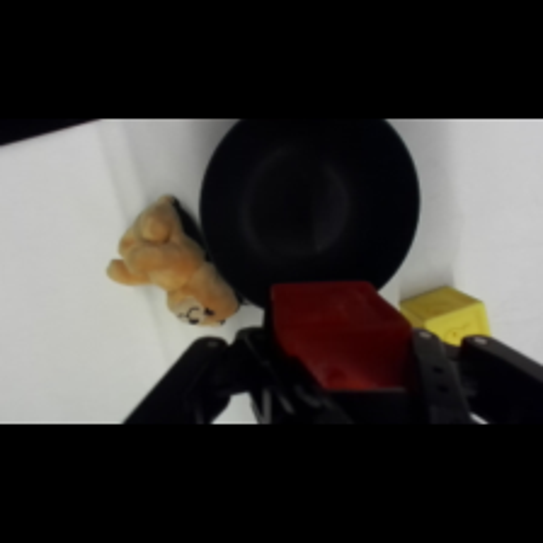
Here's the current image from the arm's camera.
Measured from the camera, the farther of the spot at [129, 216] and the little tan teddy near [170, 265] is the spot at [129, 216].
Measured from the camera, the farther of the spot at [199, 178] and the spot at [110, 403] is the spot at [110, 403].
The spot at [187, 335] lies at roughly 32.2 cm from the camera.
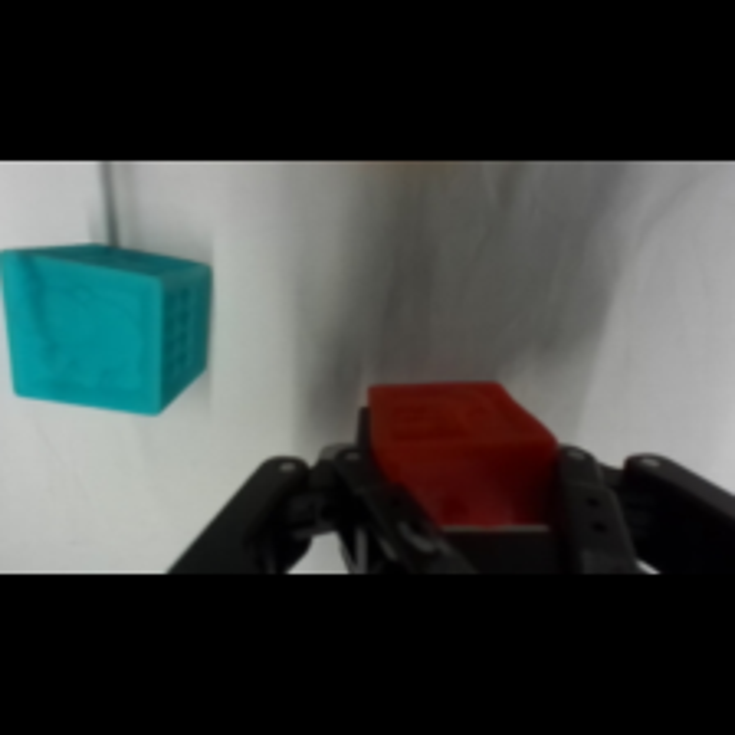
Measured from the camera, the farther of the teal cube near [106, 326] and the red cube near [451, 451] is the teal cube.
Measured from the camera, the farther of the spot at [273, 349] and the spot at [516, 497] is the spot at [273, 349].
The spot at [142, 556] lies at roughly 24.1 cm from the camera.
